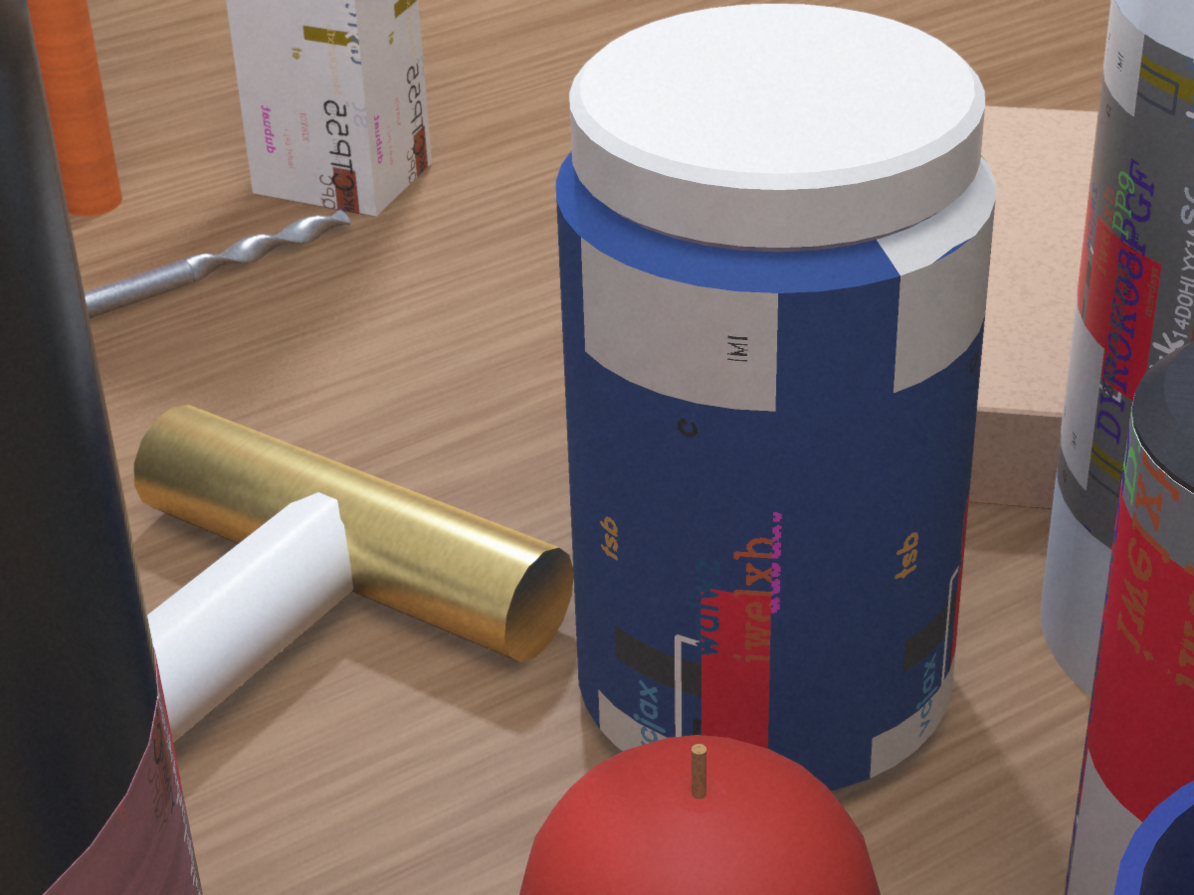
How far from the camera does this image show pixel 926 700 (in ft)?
1.408

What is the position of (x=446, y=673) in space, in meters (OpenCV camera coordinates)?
(-0.034, 0.050, 0.467)

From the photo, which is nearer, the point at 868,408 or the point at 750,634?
the point at 868,408

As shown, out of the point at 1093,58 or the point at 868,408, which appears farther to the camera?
the point at 1093,58

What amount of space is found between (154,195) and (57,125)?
1.57 inches

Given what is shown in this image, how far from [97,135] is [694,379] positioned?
32.5 centimetres

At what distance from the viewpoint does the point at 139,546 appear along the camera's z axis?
50.9 cm

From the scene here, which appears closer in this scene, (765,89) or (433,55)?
(765,89)

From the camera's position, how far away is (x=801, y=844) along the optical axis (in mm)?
348

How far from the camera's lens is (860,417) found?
1.227ft

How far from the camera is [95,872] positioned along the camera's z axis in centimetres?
21.3

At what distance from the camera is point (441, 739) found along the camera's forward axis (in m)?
0.450

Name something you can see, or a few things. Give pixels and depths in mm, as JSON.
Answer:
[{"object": "jar", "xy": [773, 378], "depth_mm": 367}]

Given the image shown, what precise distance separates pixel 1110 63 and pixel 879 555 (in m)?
0.102

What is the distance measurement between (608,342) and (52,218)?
195mm

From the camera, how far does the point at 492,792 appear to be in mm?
436

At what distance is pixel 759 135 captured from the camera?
0.361 metres

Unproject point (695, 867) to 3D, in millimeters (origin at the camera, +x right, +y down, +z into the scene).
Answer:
(16, 68, 341)
